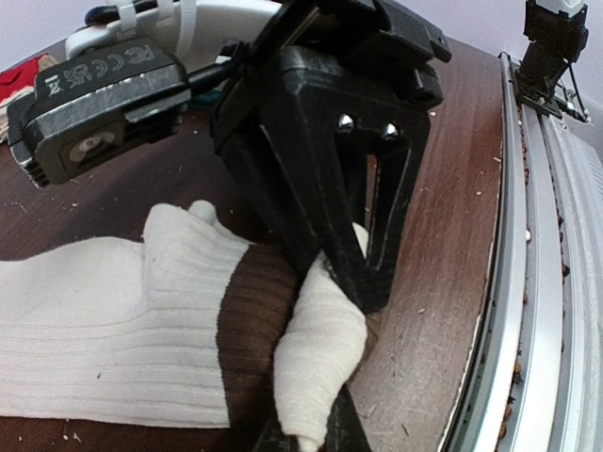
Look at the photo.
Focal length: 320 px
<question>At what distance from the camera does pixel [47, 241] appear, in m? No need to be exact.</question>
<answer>The distance from the camera to pixel [47, 241] is 0.13m.</answer>
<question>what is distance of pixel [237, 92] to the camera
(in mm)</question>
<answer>The range from the camera to pixel [237, 92] is 109mm.</answer>
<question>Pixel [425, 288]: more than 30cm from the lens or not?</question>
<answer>no</answer>
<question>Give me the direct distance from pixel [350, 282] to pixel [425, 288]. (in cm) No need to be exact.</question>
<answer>Taking depth into account, pixel [350, 282] and pixel [425, 288] are 6cm apart.</answer>
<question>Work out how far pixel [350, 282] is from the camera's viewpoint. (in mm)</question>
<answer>Seen from the camera, pixel [350, 282] lies at a depth of 102mm.</answer>
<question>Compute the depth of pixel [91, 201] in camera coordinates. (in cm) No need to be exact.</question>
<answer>From the lens, pixel [91, 201] is about 15cm away.</answer>
